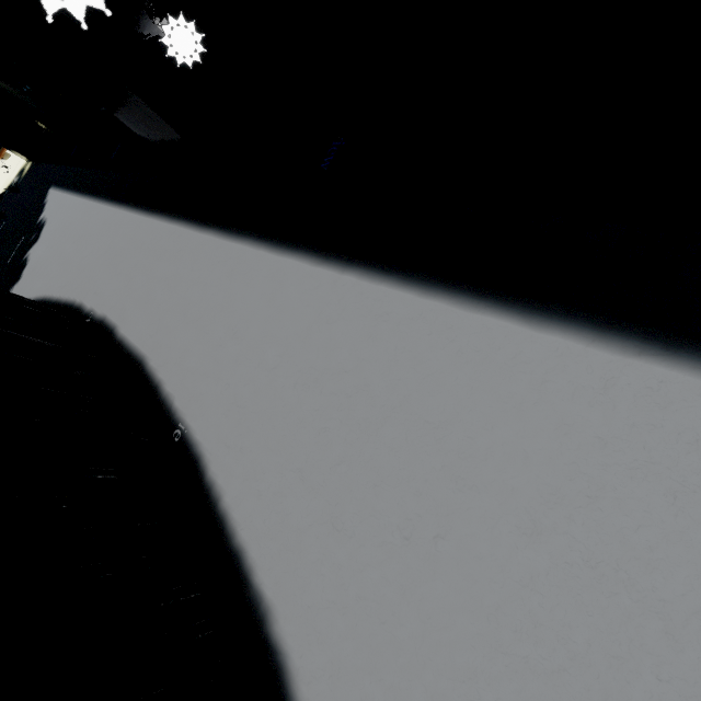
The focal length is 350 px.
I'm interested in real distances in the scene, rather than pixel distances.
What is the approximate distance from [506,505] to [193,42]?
225 centimetres

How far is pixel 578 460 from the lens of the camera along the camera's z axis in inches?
54.8

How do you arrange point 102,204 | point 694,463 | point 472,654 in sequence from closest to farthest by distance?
1. point 694,463
2. point 472,654
3. point 102,204

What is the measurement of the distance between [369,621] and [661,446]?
1394 mm

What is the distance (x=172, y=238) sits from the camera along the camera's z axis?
3797 millimetres

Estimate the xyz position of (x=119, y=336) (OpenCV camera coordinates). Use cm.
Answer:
(-241, -14, 366)

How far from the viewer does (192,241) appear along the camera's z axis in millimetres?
3568

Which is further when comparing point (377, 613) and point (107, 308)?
point (107, 308)

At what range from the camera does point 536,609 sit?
1.30 metres

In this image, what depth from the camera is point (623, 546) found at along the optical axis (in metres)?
1.24

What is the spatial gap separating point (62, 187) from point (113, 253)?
4128 millimetres

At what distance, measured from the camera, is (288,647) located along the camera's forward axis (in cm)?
173

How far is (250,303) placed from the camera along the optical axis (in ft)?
8.99

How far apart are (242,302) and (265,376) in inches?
29.0

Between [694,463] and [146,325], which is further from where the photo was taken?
[146,325]

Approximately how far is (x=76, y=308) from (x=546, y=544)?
550 cm

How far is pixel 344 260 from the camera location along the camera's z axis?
7.86 feet

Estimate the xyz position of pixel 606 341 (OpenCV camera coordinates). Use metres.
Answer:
(1.07, -0.04, 1.47)

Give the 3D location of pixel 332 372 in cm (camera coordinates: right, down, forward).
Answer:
(-11, 14, 213)

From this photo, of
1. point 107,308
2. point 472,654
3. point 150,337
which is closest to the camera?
point 472,654

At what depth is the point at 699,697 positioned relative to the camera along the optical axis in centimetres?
105

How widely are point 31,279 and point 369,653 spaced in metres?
7.53
